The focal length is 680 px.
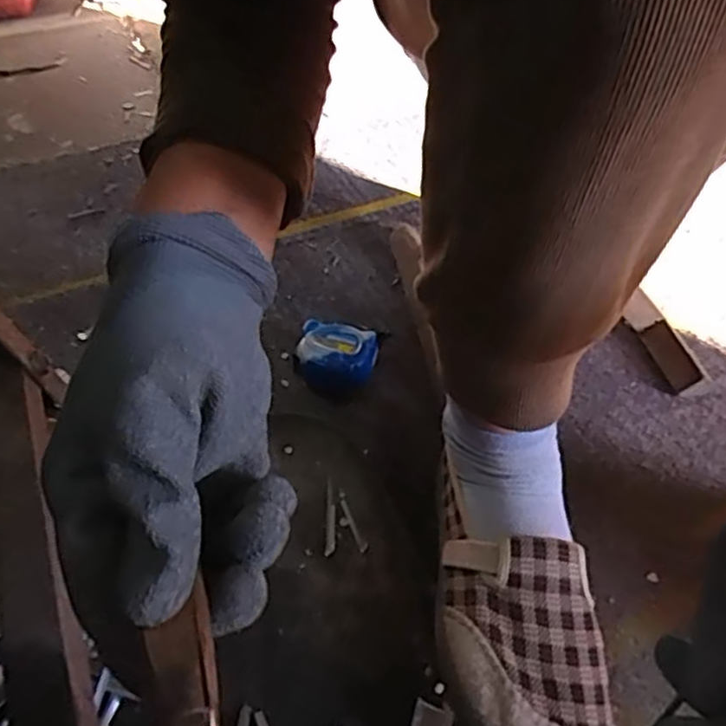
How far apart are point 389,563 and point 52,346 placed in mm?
390

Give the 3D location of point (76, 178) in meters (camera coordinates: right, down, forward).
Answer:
(-0.371, -0.241, 0.859)

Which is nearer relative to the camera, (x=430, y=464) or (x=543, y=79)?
(x=543, y=79)

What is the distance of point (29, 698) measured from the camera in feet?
1.06

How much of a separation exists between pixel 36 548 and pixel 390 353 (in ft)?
1.19

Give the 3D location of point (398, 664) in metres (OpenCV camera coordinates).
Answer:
(0.023, 0.192, 0.459)

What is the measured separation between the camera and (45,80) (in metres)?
1.08

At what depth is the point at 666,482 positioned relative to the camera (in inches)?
21.99

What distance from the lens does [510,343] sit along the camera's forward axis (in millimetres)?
302

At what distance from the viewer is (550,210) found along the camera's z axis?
0.742 feet

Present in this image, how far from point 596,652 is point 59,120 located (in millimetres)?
960

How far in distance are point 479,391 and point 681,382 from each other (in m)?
0.35

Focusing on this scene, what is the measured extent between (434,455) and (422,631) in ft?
0.46

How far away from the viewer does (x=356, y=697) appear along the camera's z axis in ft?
1.45

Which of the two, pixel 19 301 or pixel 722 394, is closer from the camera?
pixel 722 394

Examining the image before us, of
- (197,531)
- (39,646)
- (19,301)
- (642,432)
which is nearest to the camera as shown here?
(197,531)

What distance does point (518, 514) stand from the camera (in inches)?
16.98

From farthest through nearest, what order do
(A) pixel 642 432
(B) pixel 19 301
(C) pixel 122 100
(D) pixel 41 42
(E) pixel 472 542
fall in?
1. (D) pixel 41 42
2. (C) pixel 122 100
3. (B) pixel 19 301
4. (A) pixel 642 432
5. (E) pixel 472 542

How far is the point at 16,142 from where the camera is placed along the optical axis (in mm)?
930

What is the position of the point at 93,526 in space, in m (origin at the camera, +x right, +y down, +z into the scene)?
(-0.091, 0.054, 0.236)

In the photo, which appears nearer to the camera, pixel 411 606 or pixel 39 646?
pixel 39 646

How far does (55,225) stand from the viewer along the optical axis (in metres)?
0.79

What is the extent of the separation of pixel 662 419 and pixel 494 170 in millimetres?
450
